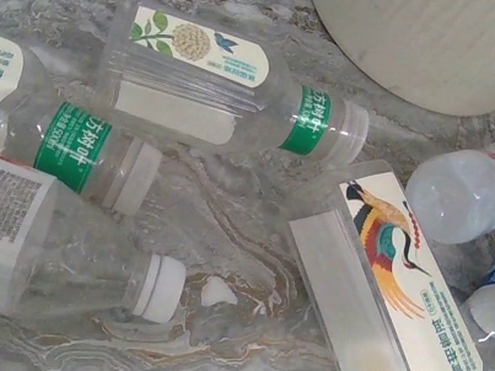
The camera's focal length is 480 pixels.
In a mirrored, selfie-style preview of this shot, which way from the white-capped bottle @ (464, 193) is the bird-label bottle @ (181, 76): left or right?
right
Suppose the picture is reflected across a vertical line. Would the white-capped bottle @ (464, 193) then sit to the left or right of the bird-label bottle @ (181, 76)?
left
